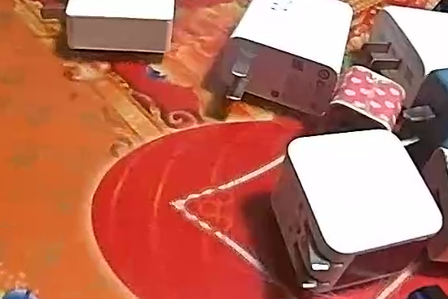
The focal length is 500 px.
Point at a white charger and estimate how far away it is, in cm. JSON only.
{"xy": [284, 53], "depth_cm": 20.9}
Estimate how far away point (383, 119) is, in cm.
18.7
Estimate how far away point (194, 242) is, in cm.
17.9
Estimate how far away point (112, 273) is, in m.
0.167
